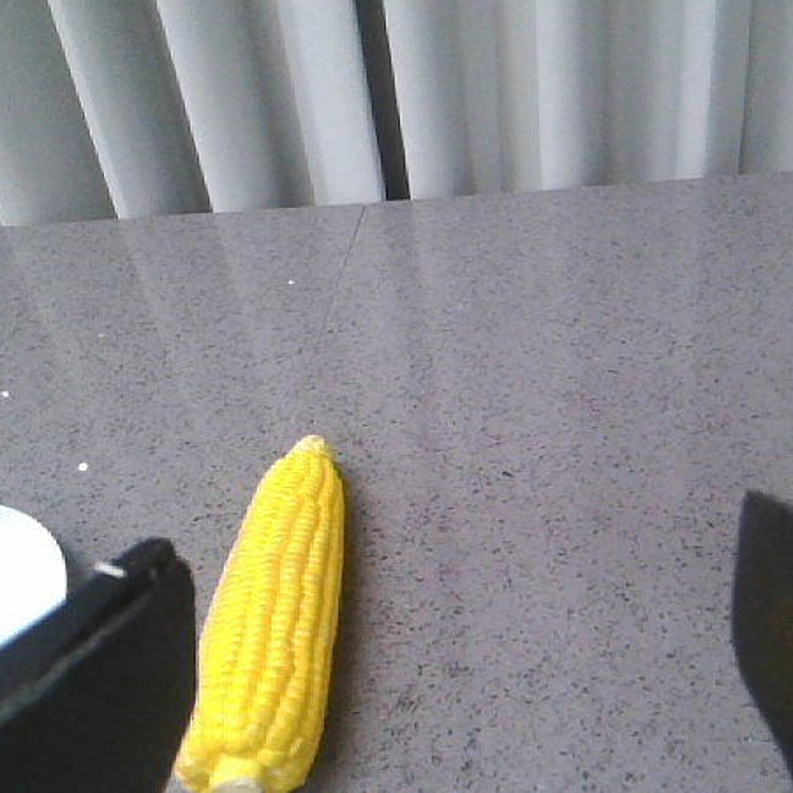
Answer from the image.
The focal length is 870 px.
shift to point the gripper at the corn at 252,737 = 6.8 cm to the left, 14.3 cm down
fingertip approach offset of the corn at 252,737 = 12.3 cm
